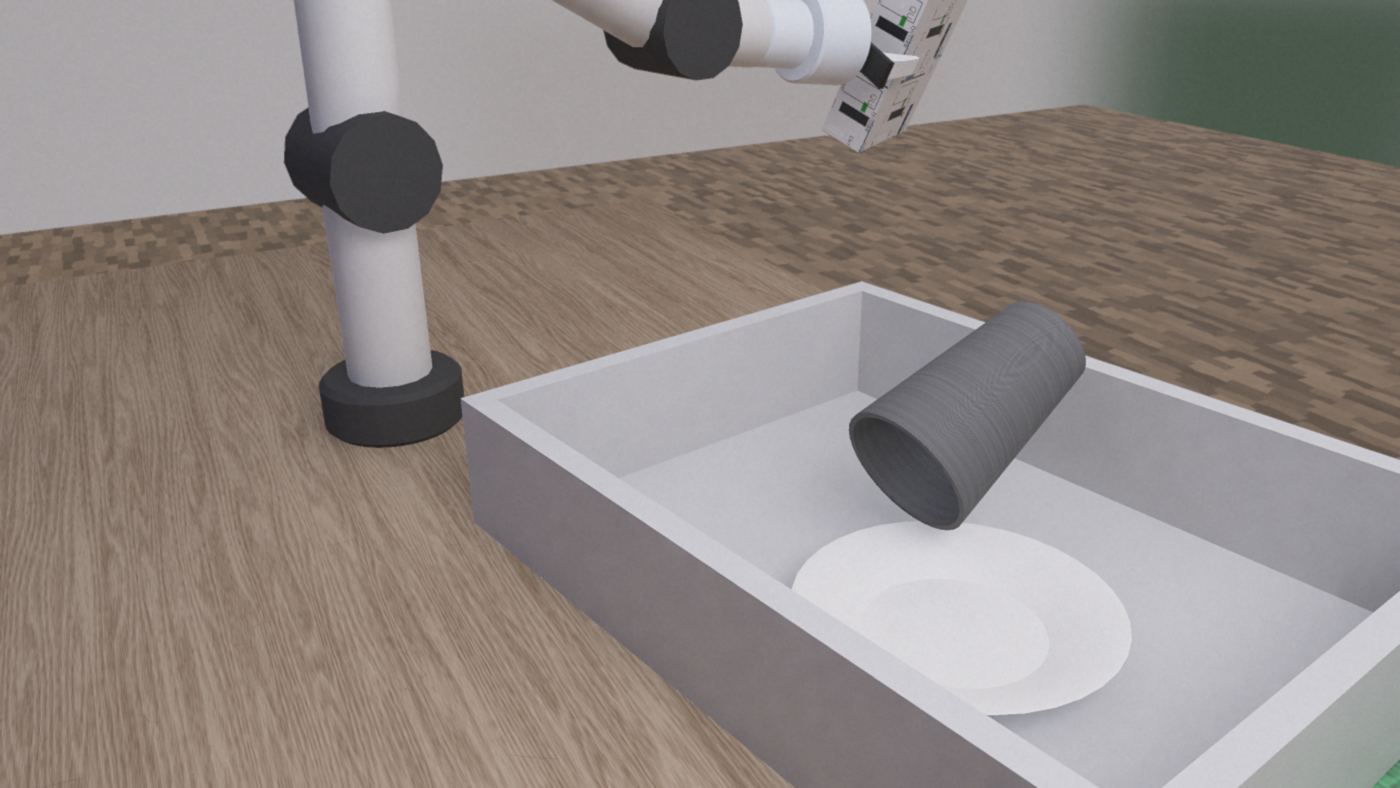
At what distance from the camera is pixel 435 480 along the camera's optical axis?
26.30 inches

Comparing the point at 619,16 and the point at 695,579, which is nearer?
the point at 695,579

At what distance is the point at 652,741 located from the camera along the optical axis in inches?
18.12

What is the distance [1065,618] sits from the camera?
1.687 ft

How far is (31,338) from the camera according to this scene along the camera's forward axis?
2.931ft

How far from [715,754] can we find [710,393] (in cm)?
27.5

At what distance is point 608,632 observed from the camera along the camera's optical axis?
20.77 inches

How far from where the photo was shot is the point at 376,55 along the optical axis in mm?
636

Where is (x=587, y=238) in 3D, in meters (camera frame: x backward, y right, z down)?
(-1.133, -0.113, -0.156)

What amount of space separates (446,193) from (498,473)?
4.22 meters

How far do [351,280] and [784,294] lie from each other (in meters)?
0.40

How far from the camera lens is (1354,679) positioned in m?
0.37

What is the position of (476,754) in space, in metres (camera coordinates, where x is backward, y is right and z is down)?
(-0.455, -0.090, 0.145)

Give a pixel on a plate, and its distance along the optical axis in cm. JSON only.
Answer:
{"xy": [975, 611], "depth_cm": 52.8}

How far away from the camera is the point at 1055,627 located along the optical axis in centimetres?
51.3

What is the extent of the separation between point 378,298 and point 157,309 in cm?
37.6

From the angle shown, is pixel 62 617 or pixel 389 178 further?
pixel 389 178

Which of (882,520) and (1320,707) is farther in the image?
(882,520)
